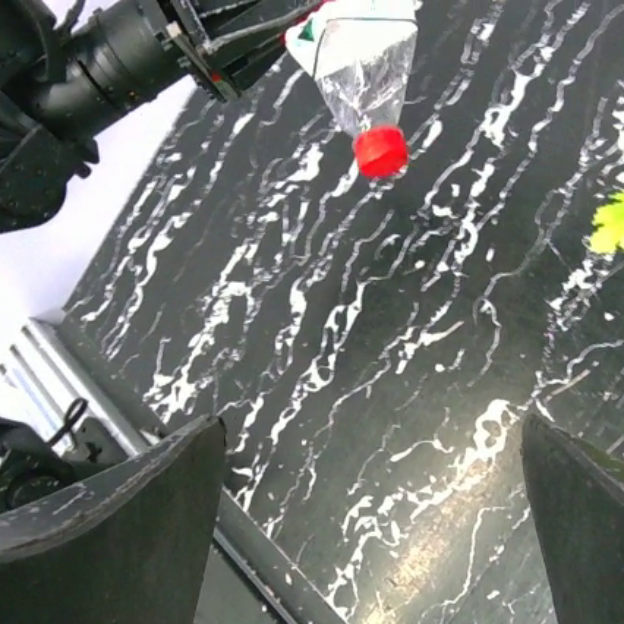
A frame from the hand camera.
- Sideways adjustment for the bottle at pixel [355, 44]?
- 1.4 centimetres to the left
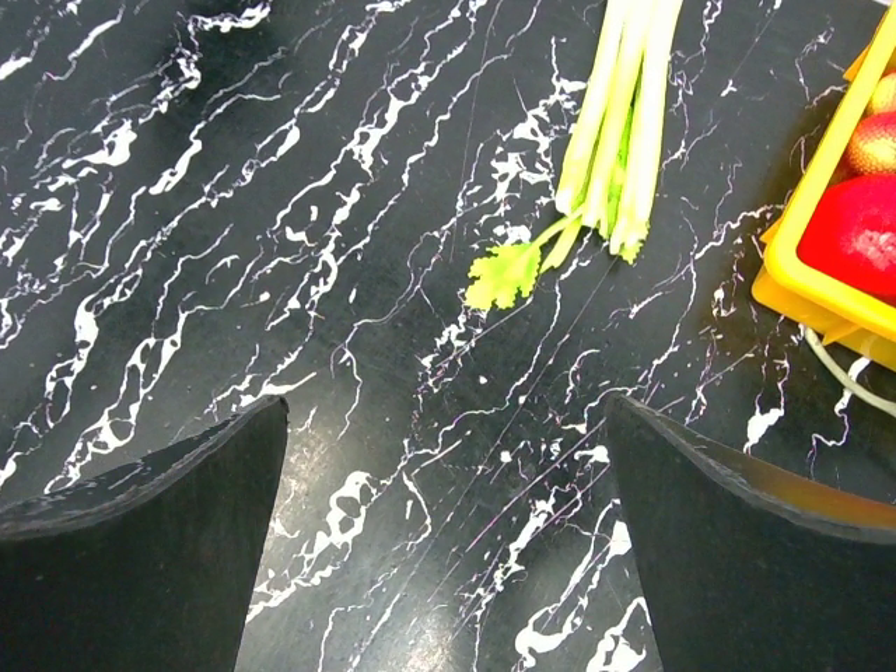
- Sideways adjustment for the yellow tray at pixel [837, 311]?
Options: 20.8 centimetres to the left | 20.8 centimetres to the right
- 20.8 centimetres to the right
